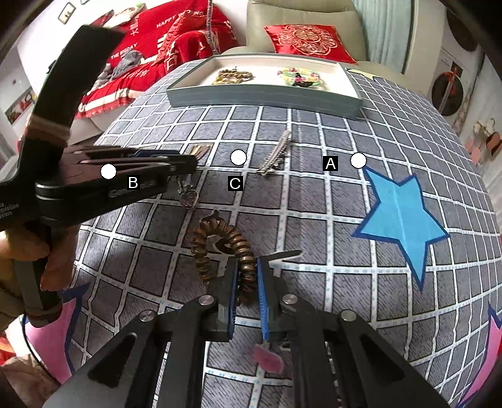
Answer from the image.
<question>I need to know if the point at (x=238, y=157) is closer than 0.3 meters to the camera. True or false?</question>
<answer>True.</answer>
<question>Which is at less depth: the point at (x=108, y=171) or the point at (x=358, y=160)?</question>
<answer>The point at (x=108, y=171).</answer>
